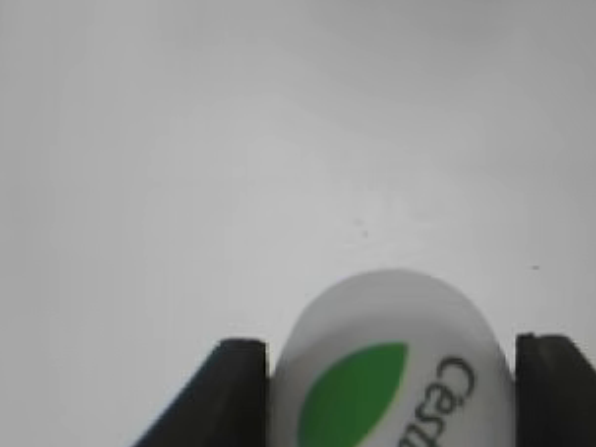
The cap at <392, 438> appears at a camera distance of twelve centimetres.
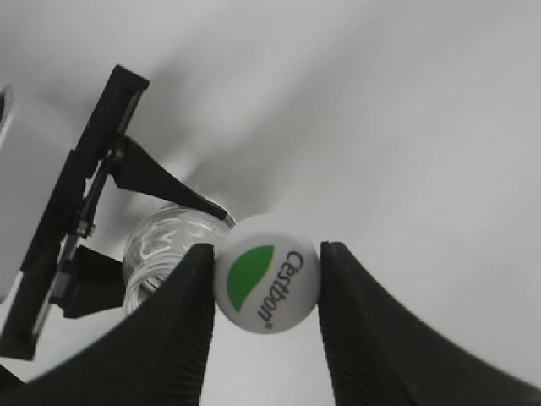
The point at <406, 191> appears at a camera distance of thirty-four centimetres.
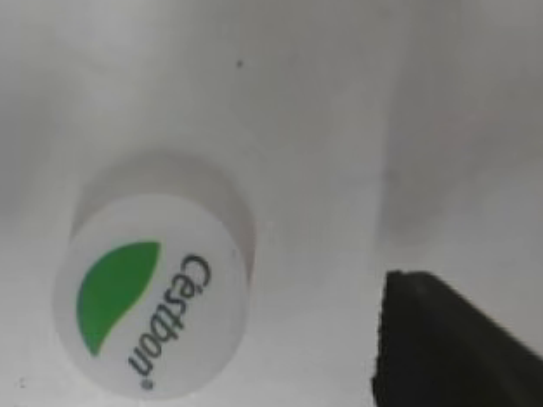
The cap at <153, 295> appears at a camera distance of thirteen centimetres.
